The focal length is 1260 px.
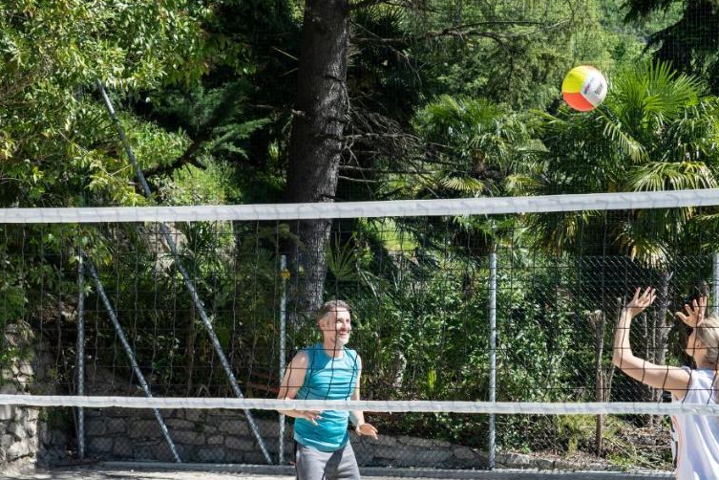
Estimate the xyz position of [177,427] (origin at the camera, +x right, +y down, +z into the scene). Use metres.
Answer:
(-1.98, 2.04, 13.58)

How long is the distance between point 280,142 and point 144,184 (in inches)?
212

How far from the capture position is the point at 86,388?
1374 cm

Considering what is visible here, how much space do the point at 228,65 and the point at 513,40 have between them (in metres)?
3.84

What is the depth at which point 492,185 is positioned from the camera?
55.2 feet

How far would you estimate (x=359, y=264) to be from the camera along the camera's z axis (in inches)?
573

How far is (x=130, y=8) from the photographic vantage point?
11.6 m

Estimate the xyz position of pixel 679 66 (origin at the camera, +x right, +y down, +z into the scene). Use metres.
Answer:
(5.59, -3.03, 22.09)

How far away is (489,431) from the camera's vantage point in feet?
41.8

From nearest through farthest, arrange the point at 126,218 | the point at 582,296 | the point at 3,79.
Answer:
the point at 126,218
the point at 3,79
the point at 582,296

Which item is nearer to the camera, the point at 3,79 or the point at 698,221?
the point at 3,79

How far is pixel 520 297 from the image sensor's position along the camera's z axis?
508 inches

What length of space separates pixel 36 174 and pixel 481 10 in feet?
26.2

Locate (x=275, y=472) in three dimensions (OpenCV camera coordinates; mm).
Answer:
(-863, 2387, 12814)

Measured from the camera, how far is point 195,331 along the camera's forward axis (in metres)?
13.4

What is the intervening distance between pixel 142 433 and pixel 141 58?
4230 millimetres

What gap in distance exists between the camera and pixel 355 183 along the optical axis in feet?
58.0

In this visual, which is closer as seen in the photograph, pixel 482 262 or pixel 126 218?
pixel 126 218

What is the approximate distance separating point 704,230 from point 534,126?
15.9 feet

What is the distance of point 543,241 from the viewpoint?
13.9m

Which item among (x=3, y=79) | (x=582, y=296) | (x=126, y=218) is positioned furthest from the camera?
(x=582, y=296)

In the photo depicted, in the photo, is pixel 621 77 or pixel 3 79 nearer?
pixel 3 79

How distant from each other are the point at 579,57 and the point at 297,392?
14957mm
